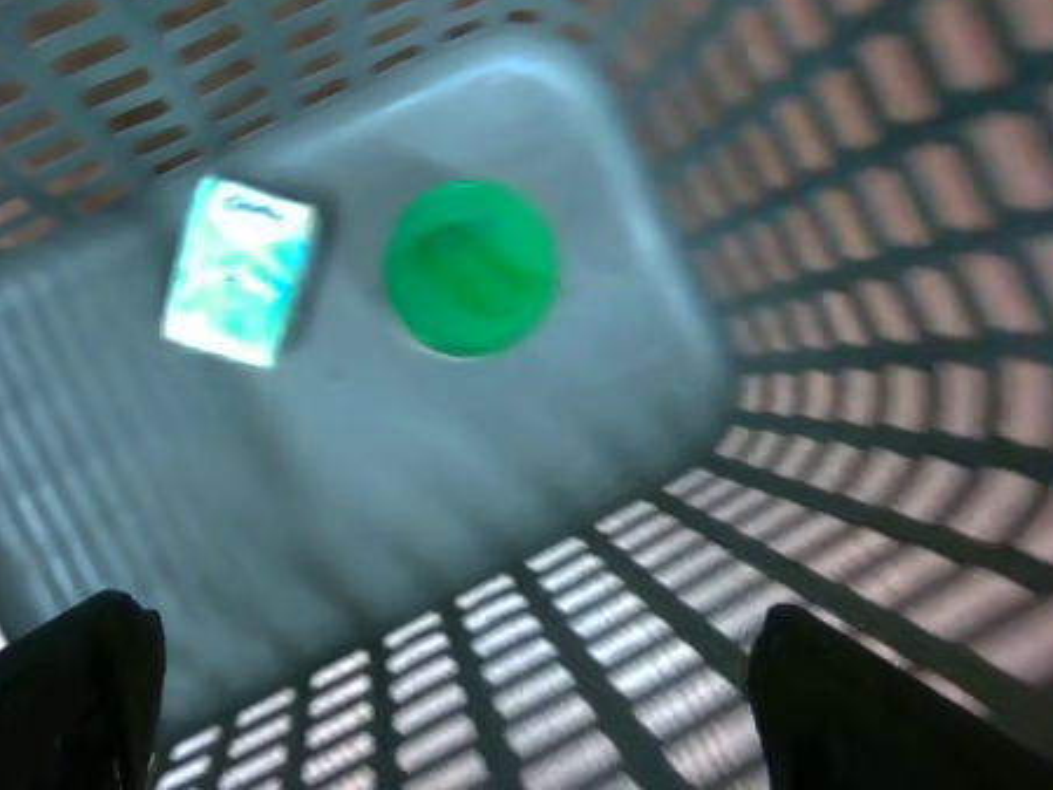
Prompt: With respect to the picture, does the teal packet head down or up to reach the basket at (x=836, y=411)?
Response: down

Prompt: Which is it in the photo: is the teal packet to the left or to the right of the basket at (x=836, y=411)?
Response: left

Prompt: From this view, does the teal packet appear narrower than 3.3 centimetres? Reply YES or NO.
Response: NO

